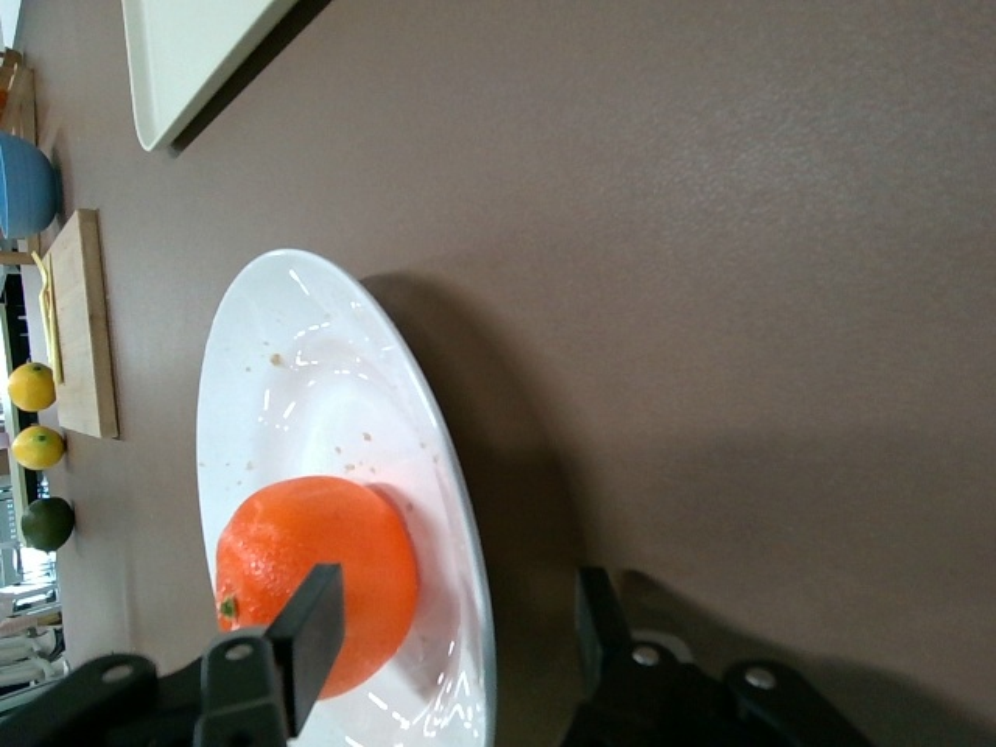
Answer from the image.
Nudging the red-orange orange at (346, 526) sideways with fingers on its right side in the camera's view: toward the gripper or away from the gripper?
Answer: Away from the gripper.
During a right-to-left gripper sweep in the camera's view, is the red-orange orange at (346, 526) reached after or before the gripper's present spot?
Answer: After.
